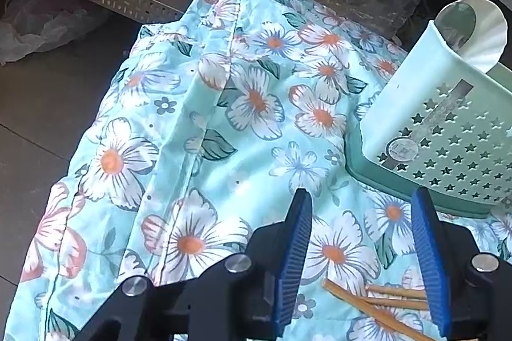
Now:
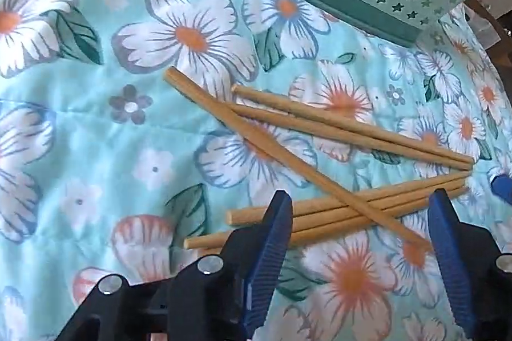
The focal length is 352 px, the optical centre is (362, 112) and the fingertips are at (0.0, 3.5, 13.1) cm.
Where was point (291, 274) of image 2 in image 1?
out of view
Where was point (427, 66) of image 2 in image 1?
[500, 231]
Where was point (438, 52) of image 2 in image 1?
[508, 215]
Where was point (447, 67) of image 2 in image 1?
out of view
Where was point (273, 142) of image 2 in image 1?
[394, 319]
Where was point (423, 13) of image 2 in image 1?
[495, 195]
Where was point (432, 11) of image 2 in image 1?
[503, 191]
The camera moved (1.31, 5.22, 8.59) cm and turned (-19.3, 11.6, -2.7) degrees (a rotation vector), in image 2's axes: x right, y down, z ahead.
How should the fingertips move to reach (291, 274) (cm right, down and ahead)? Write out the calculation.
Match in image 1: out of view, so can't triangulate
Depth ~ 14.6 cm
Right of the camera ~ -3.2 cm
Down from the camera ~ 7.4 cm
From the fingertips = (right, down, depth) - fingertips = (-3.2, 7.4, 14.6) - (0.0, 3.5, 13.1) = (-3.2, 3.9, 1.5) cm
Between the fingers? no
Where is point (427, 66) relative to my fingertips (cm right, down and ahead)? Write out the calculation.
Match in image 1: (500, 231)
Lens distortion: too large to triangulate
Depth ~ 32.0 cm
Right of the camera = (x - centre x) * depth / focal length = (427 - 362) * 32.0 / 352 = 5.9 cm
Down from the camera = (y - centre y) * depth / focal length = (66 - 112) * 32.0 / 352 = -4.2 cm
From the fingertips = (right, down, depth) - fingertips = (5.9, -4.2, 32.0) - (0.0, 3.5, 13.1) = (5.9, -7.7, 18.9) cm
Between the fingers? no
